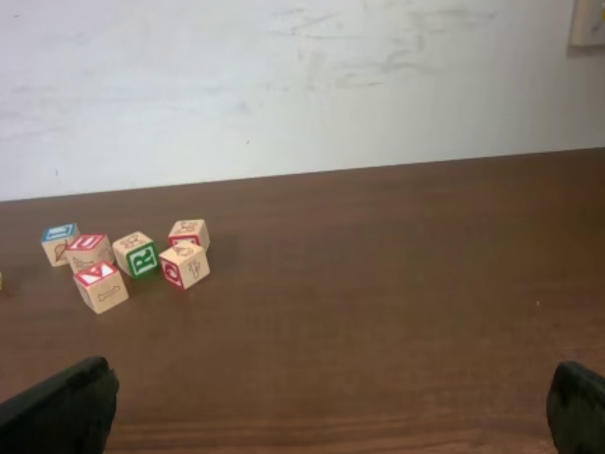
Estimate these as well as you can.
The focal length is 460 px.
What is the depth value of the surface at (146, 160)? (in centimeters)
62.9
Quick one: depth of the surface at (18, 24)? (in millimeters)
541
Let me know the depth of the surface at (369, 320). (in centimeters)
36.4
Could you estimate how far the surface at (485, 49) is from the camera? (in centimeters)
55.1
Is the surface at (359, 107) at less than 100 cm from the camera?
Yes.
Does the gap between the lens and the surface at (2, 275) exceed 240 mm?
Yes.
